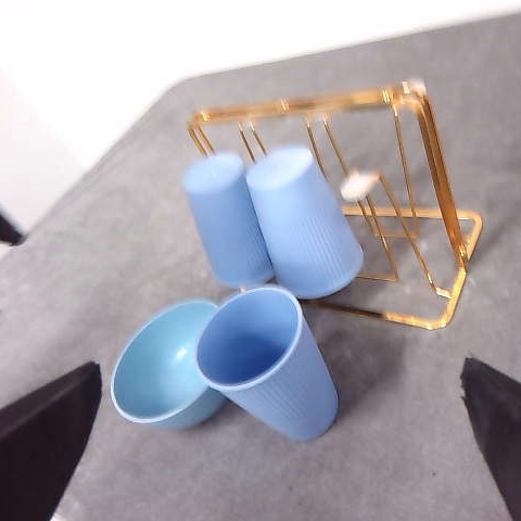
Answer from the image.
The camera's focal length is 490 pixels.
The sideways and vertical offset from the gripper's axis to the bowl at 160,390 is 11.4 centimetres left and 21.1 centimetres down.
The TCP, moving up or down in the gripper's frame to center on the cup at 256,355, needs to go 13.5 centimetres down.
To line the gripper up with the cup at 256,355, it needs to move 1.9 centimetres left.
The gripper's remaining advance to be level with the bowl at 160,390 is 28.2 centimetres.
